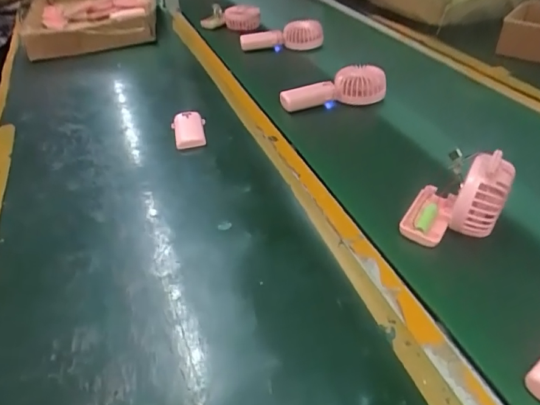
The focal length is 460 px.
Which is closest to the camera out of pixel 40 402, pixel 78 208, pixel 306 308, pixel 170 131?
pixel 40 402

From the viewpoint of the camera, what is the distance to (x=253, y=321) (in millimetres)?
418

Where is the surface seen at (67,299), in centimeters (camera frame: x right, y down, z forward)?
(-20.3, 9.7, 45.8)

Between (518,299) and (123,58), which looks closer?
(518,299)

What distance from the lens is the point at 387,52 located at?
953 mm

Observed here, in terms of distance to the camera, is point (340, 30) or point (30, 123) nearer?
point (30, 123)

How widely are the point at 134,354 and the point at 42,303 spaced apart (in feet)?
0.425

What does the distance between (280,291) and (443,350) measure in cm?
15.6

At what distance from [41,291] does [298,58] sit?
2.556ft

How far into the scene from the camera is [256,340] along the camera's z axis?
0.402m

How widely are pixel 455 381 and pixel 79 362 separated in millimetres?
314

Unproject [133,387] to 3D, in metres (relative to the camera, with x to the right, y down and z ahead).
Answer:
(-0.112, 0.151, 0.375)

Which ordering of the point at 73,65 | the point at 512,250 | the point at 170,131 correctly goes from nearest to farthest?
the point at 512,250, the point at 170,131, the point at 73,65

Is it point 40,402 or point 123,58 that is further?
point 123,58

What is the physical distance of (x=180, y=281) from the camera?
462 millimetres

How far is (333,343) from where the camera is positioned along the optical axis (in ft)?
1.308

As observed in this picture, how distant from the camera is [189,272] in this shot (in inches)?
18.51

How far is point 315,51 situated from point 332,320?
0.771m

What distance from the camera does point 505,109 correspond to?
2.813 ft

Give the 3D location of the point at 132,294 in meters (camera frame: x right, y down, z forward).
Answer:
(-0.136, 0.091, 0.456)

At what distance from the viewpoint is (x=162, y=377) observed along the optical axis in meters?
0.382

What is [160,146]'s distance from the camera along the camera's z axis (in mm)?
709

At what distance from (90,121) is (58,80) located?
26.3 cm
